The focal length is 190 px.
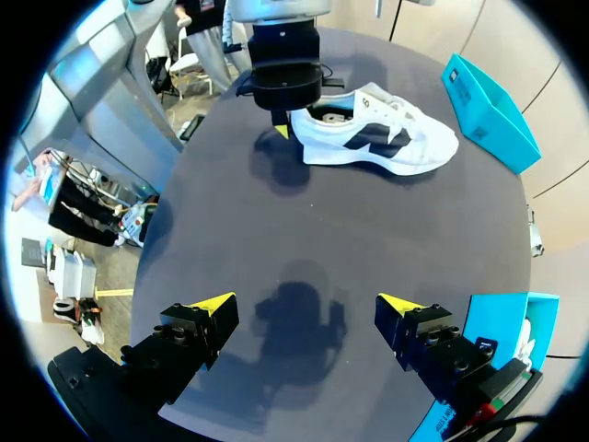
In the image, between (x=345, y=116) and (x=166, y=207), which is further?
(x=166, y=207)

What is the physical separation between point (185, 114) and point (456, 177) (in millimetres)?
2084

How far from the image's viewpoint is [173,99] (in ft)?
4.806

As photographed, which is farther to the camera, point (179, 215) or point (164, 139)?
point (164, 139)

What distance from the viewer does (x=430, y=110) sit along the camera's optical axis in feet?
1.223

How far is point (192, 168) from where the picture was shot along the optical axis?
0.321 metres

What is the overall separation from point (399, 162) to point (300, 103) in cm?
20.2

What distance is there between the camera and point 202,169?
0.320 metres

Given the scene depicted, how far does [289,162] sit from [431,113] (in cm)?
40.6

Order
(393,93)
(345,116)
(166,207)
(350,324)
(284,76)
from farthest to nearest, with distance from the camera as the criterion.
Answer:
(393,93) → (166,207) → (345,116) → (350,324) → (284,76)

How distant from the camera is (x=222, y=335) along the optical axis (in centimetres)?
8.6

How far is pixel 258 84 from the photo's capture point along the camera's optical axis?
151 mm

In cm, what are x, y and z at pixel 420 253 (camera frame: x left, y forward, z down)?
(-18.6, 28.0, 4.5)

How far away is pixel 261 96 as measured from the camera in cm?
15.7

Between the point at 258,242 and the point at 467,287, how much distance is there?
1.286 ft

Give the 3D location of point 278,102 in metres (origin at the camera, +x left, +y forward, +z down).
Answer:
(0.029, 0.163, -0.123)

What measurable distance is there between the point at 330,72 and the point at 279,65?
0.358 meters

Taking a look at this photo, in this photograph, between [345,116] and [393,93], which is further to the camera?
[393,93]

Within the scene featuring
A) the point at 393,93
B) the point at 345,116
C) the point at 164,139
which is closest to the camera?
the point at 345,116

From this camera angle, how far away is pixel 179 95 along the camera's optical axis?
57.39 inches

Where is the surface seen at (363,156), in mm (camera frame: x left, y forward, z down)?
(-91, 290, -114)

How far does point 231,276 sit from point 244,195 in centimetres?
13.2

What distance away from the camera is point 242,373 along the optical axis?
0.231 metres
